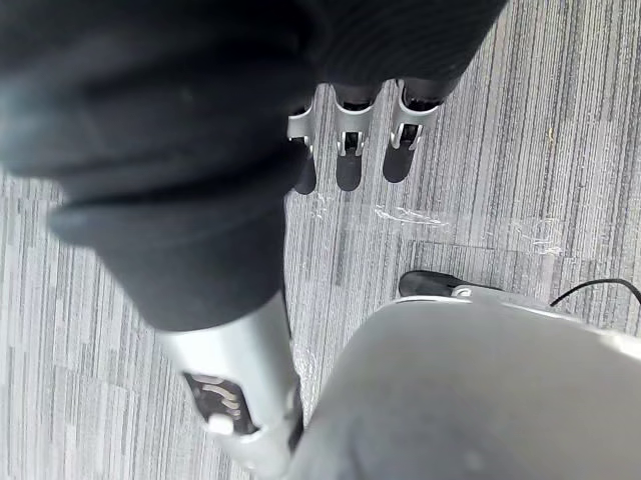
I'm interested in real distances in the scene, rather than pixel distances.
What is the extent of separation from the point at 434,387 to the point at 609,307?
646mm

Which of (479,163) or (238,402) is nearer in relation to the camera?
(238,402)

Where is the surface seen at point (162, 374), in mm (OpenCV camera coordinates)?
(-381, 315, 775)

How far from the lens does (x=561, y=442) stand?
0.079 m

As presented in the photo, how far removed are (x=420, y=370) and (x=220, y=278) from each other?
67mm

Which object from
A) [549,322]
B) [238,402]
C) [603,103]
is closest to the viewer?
[238,402]

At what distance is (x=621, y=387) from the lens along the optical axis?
10.4 cm

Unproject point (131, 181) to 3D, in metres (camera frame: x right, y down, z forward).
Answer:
(-0.023, -0.009, 0.039)

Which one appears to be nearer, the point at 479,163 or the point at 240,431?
the point at 240,431

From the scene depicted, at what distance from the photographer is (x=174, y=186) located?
4.1cm

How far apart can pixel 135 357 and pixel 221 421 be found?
89.9cm

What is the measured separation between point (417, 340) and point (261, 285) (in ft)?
0.222

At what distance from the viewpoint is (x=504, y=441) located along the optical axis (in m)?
0.072

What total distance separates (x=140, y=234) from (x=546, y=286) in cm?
66.7

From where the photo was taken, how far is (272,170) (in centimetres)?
4.9

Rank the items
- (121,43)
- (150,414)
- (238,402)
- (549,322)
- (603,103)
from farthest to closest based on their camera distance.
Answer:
1. (150,414)
2. (603,103)
3. (549,322)
4. (238,402)
5. (121,43)

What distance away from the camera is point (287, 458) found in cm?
7.4

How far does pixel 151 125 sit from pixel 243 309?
0.032 m

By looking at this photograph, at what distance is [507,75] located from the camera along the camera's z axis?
1.807 feet

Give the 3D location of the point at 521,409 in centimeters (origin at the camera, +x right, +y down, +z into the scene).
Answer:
(5.7, 4.3, 8.3)

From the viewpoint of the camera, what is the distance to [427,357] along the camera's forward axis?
9.2 cm

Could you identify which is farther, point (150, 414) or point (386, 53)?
point (150, 414)

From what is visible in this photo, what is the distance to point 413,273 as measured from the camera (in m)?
0.594
